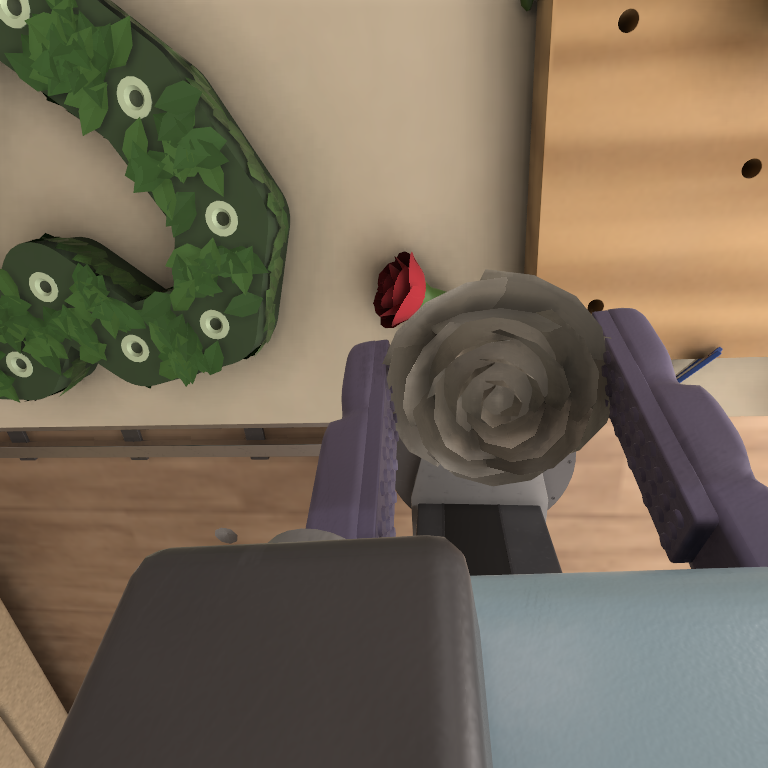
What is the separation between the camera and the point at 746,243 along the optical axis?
0.25 m

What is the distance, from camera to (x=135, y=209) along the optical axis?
31.8 centimetres

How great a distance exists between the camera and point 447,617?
0.104 ft

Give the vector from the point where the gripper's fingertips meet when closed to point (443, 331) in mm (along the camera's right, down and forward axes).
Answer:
(10, -5, -23)

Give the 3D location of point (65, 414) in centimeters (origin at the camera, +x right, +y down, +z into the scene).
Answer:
(-29.5, 2.8, 40.0)

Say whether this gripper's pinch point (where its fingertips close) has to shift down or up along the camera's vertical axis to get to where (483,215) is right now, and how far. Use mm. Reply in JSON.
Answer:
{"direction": "up", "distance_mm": 108}

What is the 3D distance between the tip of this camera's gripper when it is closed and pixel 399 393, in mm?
14

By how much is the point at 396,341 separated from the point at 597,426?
0.05m

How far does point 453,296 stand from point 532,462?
4.4 cm

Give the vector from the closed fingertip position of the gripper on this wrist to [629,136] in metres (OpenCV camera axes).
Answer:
(0.129, -0.127, 0.115)

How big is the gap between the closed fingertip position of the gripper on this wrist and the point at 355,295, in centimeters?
21.7

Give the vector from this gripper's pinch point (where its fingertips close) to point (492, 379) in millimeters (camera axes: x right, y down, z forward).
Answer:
(21, 6, -23)

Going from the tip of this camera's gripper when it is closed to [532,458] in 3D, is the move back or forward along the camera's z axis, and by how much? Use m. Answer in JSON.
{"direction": "back", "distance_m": 0.022}

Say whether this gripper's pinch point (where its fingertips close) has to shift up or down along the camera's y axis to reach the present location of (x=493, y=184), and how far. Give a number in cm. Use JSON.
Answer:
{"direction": "up", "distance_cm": 12.5}

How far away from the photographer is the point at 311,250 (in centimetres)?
31.6

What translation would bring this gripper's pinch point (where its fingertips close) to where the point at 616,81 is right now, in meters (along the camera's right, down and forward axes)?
(0.117, -0.151, 0.106)

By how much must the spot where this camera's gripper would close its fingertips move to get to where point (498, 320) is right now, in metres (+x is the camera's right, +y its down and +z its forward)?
(0.023, -0.008, -0.018)

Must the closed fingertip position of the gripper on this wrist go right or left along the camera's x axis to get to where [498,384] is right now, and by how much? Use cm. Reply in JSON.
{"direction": "right", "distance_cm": 2.1}

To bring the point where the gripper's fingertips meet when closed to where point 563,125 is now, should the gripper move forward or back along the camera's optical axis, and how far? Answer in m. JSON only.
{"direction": "forward", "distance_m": 0.116}

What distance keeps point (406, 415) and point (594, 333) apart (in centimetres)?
4.6
